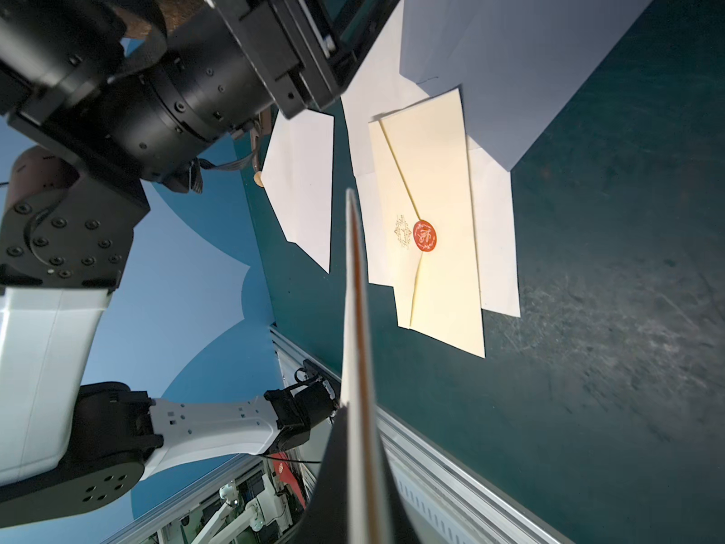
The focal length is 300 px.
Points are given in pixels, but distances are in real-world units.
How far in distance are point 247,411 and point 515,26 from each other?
531 millimetres

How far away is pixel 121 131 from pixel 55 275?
0.316ft

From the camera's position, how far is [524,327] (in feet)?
0.825

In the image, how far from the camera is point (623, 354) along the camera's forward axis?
0.673 feet

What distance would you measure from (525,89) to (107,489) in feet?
1.614

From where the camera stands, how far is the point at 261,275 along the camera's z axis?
0.803 metres

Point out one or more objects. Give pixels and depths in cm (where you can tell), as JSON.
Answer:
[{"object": "sealed envelope", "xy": [430, 189], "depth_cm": 28.1}, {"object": "cream envelope", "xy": [355, 329]}]

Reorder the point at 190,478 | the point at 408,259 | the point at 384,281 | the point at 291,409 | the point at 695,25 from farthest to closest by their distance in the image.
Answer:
the point at 190,478 → the point at 291,409 → the point at 384,281 → the point at 408,259 → the point at 695,25

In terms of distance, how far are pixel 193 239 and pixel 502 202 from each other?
26.98 inches

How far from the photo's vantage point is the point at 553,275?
223 mm

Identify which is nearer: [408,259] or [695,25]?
[695,25]

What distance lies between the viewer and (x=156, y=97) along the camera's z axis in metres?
0.155

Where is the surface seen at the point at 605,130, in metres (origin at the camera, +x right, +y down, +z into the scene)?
(0.139, -0.076, 0.178)

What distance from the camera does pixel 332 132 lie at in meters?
0.375

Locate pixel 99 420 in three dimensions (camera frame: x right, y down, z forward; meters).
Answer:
(-0.268, 0.140, 0.305)

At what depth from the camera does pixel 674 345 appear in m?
0.185

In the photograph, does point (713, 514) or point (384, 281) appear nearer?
point (713, 514)

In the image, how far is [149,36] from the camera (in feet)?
0.465
